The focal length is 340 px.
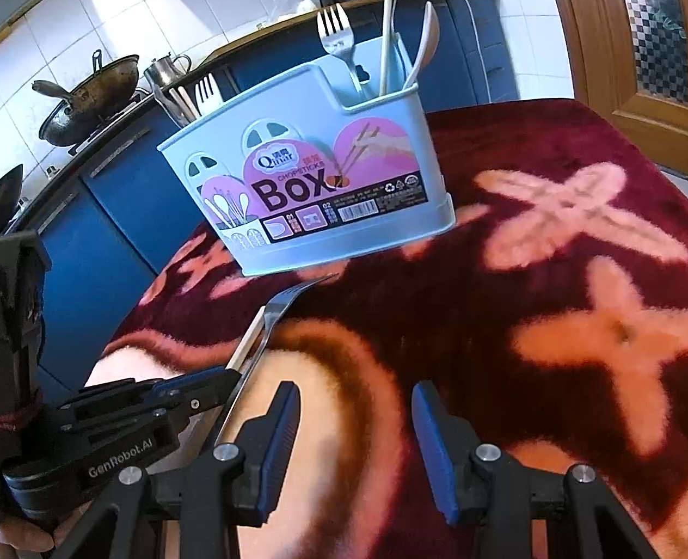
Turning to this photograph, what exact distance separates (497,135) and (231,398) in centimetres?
35.5

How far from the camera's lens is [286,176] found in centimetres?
21.3

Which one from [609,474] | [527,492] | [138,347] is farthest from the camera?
[138,347]

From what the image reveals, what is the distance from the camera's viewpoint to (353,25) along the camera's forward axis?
71.4 centimetres

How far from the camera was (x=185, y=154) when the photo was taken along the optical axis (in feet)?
0.704

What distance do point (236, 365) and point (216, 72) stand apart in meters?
0.671

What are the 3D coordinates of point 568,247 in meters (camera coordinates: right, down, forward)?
(0.134, -0.022, 0.167)

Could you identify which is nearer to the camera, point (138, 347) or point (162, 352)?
point (162, 352)

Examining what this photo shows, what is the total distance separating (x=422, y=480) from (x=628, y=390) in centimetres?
9.6

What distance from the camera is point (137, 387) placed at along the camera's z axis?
163 mm

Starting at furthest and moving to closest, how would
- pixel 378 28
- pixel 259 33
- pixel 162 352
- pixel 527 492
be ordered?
pixel 378 28
pixel 259 33
pixel 162 352
pixel 527 492

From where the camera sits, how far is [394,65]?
200 mm

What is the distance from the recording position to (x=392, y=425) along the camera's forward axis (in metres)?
0.135

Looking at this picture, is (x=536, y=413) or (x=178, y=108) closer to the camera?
(x=536, y=413)

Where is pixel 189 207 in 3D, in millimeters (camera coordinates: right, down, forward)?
(-338, -162, 663)

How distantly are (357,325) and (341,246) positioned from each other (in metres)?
0.081

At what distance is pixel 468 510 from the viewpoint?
0.059 meters

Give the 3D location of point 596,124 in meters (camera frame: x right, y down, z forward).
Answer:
(0.283, -0.185, 0.268)

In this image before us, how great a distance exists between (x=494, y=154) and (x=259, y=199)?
222mm

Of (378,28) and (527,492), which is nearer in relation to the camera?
(527,492)

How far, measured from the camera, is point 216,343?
0.748 ft

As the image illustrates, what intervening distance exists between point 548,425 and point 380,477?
72 mm

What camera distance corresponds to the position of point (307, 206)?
229 mm
